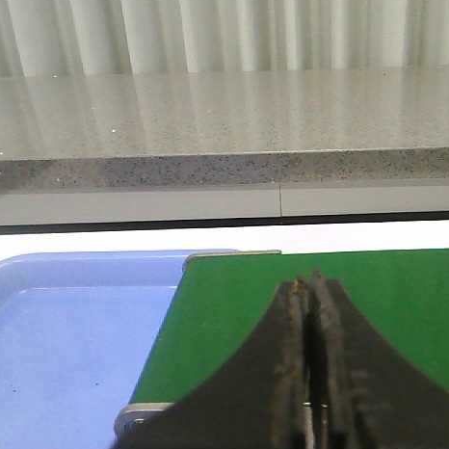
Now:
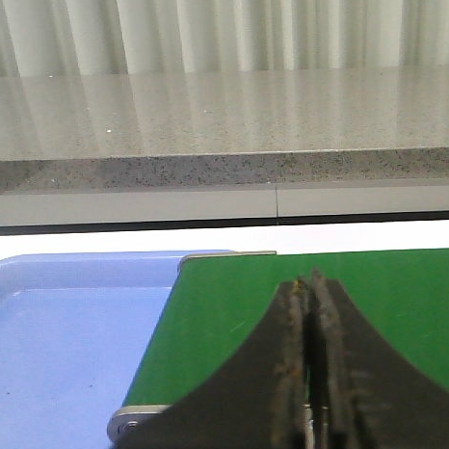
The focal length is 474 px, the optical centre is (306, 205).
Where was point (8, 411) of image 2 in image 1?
[14, 409]
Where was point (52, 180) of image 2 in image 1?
[57, 180]
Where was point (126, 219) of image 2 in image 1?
[131, 218]
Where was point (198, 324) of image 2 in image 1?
[204, 322]
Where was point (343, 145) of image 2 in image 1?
[347, 145]
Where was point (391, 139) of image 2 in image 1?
[395, 139]
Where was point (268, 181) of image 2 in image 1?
[272, 181]
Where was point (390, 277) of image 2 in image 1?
[394, 277]
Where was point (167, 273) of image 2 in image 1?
[172, 272]
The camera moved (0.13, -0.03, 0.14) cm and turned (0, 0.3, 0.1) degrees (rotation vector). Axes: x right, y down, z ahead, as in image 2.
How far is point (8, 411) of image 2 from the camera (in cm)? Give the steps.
Match in image 1: (14, 409)
Lens distortion: small
Corrected for the turn = (14, 409) rotated by (0, -0.3, -0.1) degrees = (11, 410)
Parallax in x = 11 - 8 = 3 px, too small to triangulate
Depth by eye ≈ 31.5 cm
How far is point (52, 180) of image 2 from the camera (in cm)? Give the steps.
Match in image 1: (57, 180)
Lens distortion: small
Corrected for the turn = (57, 180) rotated by (0, -0.3, -0.1) degrees = (54, 180)
Parallax in x = 54 - 52 = 2 px, too small to triangulate
Depth by eye ≈ 52.1 cm
